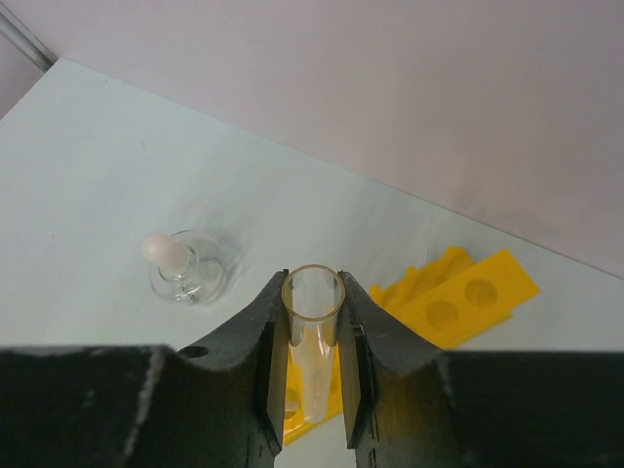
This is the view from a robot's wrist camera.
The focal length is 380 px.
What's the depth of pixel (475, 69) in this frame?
Depth: 228 millimeters.

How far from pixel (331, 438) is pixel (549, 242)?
267 millimeters or so.

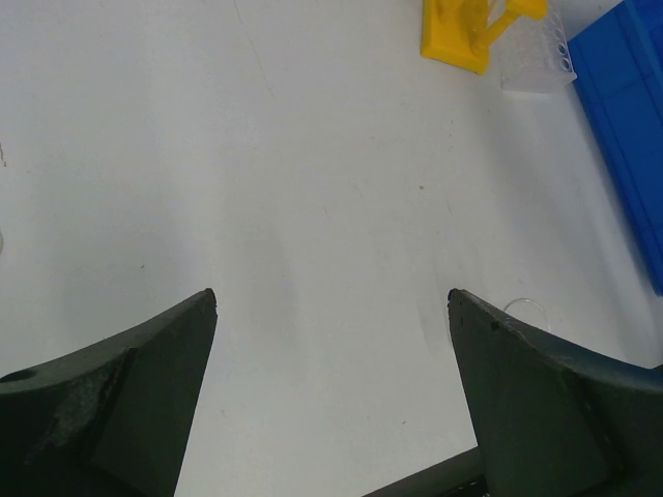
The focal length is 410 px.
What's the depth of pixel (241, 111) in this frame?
Depth: 339 millimeters.

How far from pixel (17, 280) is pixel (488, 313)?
294 millimeters or so.

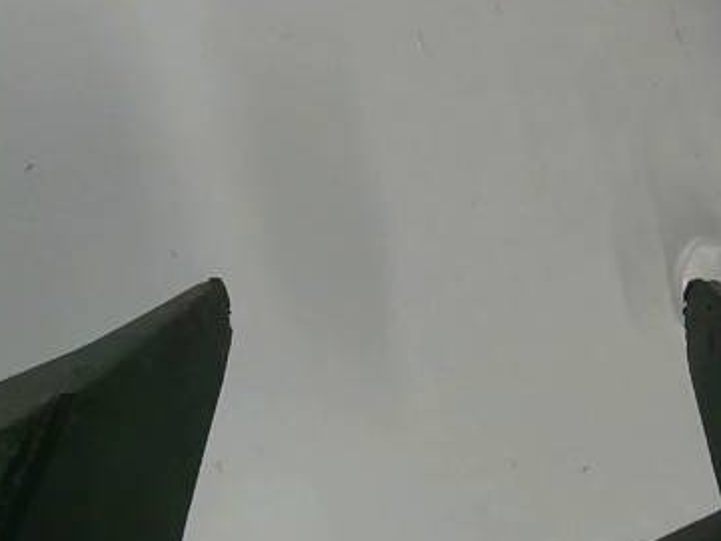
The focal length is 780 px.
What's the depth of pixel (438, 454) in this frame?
Depth: 317 millimeters.

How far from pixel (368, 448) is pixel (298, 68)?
149 millimeters or so.

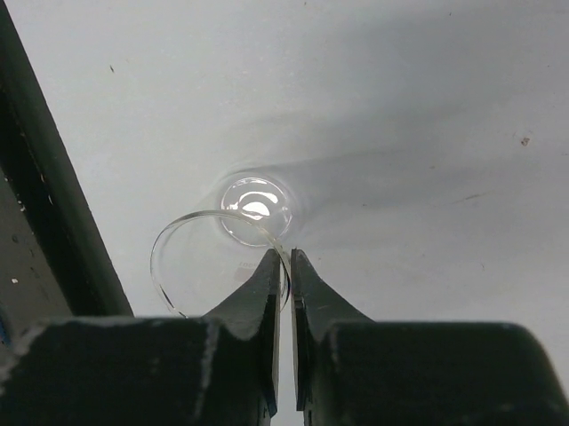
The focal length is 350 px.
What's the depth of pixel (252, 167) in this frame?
Depth: 195 millimeters.

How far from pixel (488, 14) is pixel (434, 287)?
148 millimeters or so.

